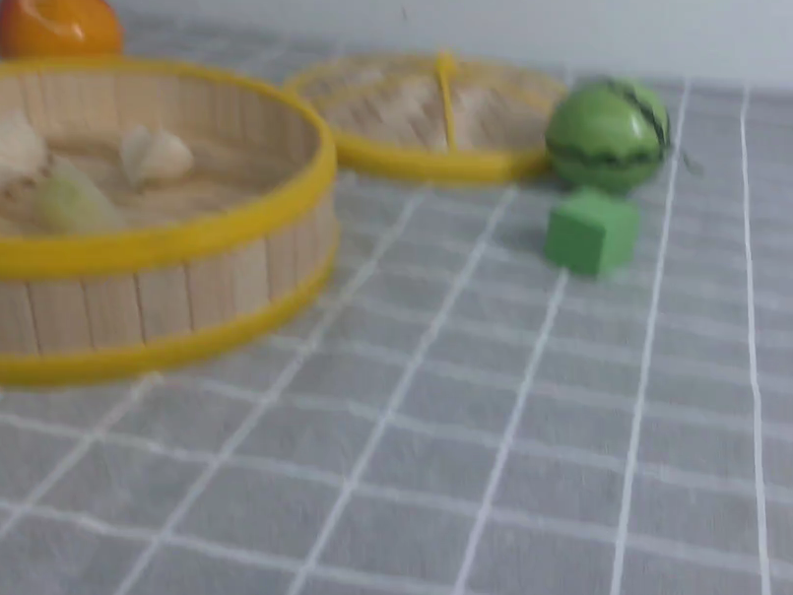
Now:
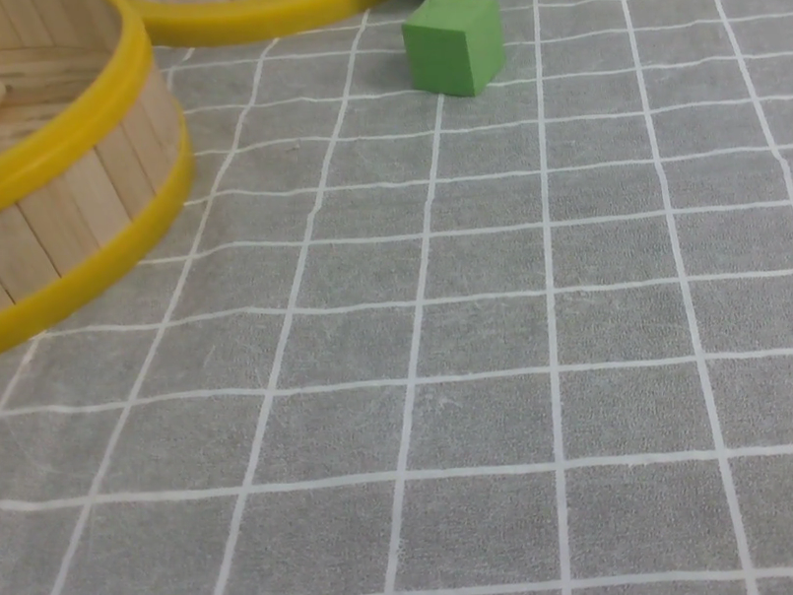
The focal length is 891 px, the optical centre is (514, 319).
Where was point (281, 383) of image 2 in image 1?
[362, 479]
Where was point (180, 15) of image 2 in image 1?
[353, 147]
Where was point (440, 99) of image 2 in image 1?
[563, 274]
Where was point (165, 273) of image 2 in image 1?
[281, 353]
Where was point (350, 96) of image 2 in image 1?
[484, 250]
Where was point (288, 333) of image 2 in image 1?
[379, 436]
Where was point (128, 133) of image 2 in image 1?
[294, 226]
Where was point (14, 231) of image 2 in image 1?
[174, 279]
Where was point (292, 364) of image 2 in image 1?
[376, 465]
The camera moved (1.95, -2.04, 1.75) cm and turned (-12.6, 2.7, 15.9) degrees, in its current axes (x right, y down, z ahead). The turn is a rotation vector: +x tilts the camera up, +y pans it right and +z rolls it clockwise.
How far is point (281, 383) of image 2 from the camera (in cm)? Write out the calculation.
Same point in image 1: (362, 479)
Lens distortion: small
Corrected for the turn = (362, 479) rotated by (12.6, -2.7, -15.9) degrees = (345, 325)
Shift in x = 345 - 281 = 64 px
Pixels from centre = 345 - 514 = -169 px
Depth = (focal length × move right - pixels from centre × move ahead) / shift = (891 × 1.95 - (-169) × 1.75) / 64 = (1737.45 - (-295.75)) / 64 = 2033.2 / 64 = 31.8 cm
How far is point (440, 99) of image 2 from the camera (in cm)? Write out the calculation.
Same point in image 1: (563, 274)
Lens distortion: small
Corrected for the turn = (563, 274) rotated by (12.6, -2.7, -15.9) degrees = (480, 68)
Shift in x = 480 - 440 = 40 px
Pixels from centre = 480 - 514 = -34 px
Depth = (focal length × move right - pixels from centre × move ahead) / shift = (891 × 1.95 - (-34) × 1.75) / 40 = (1737.45 - (-59.5)) / 40 = 1796.95 / 40 = 44.9 cm
